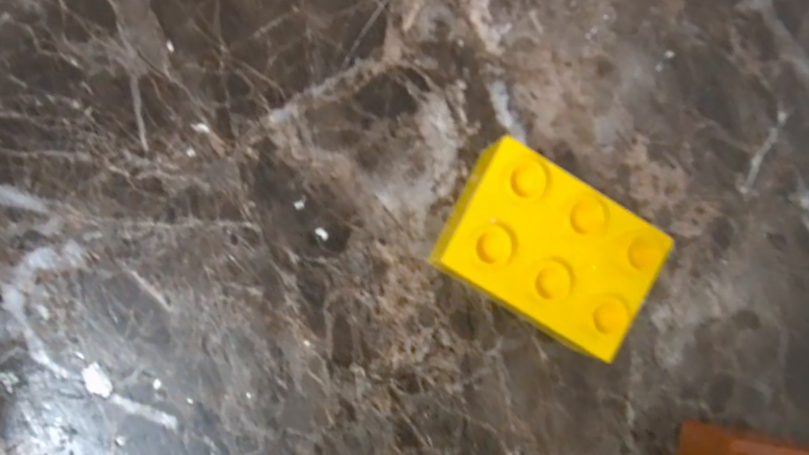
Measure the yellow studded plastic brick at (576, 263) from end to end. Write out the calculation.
True size ≈ 4.9 cm
Opposite edges: (462, 194), (642, 303)
Size in pixels = sqrt((642 - 462)^2 + (303 - 194)^2) = 210 px
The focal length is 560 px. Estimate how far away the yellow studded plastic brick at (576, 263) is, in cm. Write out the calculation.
Depth = focal length * true size / size in pixels = 560 * 4.9 / 210 = 13.1 cm
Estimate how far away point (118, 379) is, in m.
0.15
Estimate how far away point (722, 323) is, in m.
0.16
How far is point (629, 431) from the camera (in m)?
0.16
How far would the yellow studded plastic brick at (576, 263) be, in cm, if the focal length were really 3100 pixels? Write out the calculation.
Depth = focal length * true size / size in pixels = 3100 * 4.9 / 210 = 72.3 cm
